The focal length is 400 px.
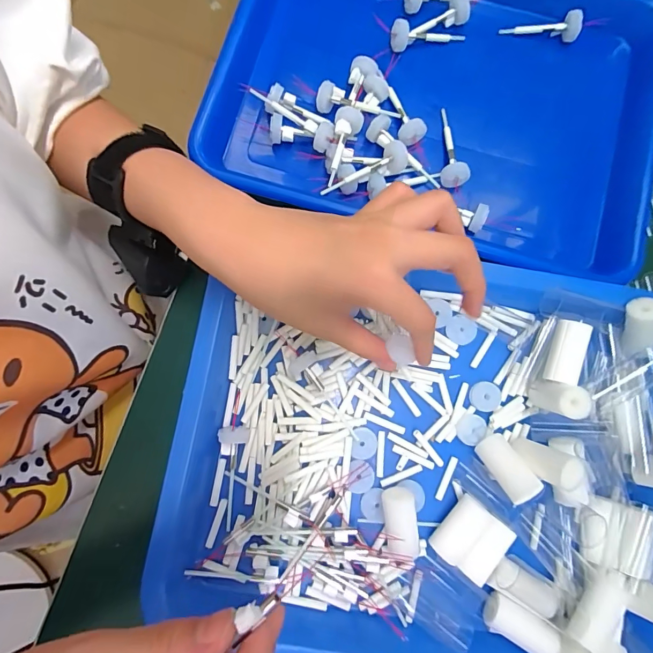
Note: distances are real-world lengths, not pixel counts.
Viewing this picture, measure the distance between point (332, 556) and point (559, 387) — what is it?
18.0 centimetres

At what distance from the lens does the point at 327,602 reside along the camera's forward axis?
0.255 m

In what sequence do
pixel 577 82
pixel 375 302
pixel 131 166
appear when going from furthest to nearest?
pixel 577 82, pixel 131 166, pixel 375 302

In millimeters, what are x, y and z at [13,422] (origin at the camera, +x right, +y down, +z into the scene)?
(-185, 57, 234)

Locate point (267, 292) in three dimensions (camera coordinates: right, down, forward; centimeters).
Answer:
(-3.1, -1.7, 20.6)

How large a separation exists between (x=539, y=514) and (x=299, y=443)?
16.4 cm

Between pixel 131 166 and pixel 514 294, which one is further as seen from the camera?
pixel 514 294

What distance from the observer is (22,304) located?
0.209m

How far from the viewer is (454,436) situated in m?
0.276

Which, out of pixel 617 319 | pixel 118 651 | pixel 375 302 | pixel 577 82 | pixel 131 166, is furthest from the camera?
pixel 577 82

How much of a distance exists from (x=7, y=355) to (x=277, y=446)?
0.162 meters

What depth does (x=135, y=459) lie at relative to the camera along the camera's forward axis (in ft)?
0.913

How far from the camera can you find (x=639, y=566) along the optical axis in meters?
0.247

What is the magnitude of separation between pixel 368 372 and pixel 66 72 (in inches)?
10.24

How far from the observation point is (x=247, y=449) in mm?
266

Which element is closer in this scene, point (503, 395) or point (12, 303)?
point (12, 303)

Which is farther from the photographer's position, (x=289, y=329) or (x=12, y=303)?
(x=289, y=329)

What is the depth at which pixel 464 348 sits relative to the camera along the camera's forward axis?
11.27 inches

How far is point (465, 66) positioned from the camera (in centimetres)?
34.7

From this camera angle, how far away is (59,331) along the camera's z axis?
9.30 inches

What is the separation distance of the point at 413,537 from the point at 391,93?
0.323 metres

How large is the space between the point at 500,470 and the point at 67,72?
0.360 meters

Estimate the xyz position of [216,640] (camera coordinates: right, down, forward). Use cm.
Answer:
(-3.8, 11.0, 13.9)
